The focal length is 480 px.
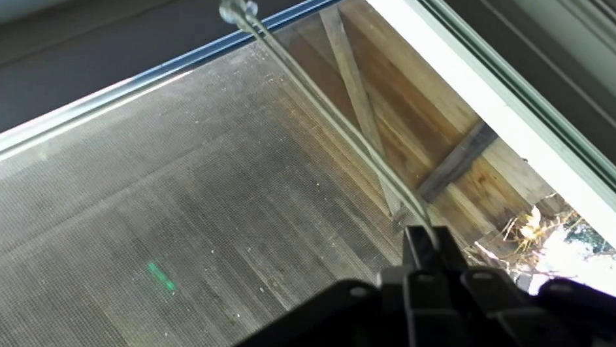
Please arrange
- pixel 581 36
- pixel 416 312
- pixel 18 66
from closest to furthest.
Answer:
pixel 416 312 → pixel 18 66 → pixel 581 36

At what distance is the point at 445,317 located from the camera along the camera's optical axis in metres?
0.100

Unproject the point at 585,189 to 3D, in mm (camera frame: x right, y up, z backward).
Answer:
(263, -15, -435)

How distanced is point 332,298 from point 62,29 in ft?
0.879

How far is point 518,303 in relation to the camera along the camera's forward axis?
0.111 meters

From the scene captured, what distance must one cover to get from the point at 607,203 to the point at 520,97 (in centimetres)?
13.3

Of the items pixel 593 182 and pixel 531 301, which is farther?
pixel 593 182

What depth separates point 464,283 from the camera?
122 mm

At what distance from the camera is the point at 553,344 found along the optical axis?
89 millimetres

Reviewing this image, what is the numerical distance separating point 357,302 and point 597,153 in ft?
1.115

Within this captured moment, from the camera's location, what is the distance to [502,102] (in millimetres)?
460

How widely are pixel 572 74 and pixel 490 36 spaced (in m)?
0.075

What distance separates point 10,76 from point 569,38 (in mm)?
397

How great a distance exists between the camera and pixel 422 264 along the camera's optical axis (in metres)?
0.135

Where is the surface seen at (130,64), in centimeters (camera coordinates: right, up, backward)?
(-11.1, 6.8, -31.5)

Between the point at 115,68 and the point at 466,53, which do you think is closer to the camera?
the point at 115,68

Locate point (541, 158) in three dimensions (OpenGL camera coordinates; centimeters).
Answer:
(23.2, 1.5, -46.3)

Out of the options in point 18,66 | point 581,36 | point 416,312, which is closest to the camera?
point 416,312

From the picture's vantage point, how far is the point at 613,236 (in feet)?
1.485

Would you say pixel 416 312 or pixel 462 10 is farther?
pixel 462 10

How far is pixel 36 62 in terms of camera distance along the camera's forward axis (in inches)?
11.55

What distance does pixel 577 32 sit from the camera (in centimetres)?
38.0

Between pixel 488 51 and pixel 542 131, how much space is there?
3.60 inches
